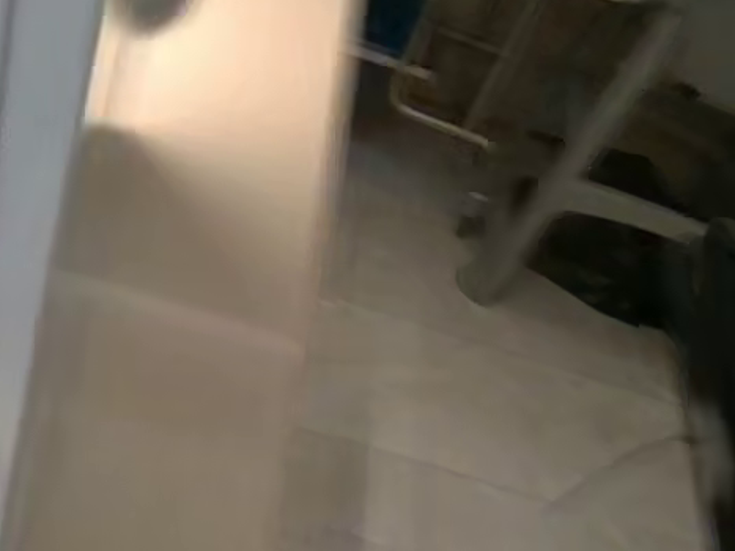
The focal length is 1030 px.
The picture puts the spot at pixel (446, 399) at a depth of 1.85 m.
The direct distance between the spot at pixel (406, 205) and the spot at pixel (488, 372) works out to 0.43 m.
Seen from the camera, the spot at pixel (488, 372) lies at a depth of 1.94 m.
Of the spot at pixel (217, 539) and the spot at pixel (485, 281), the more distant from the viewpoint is the spot at pixel (485, 281).
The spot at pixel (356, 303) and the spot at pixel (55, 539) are 1.55 m apart.
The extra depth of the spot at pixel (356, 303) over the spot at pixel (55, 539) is 1.55 m.
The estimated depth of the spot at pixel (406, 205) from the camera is 2.18 m.
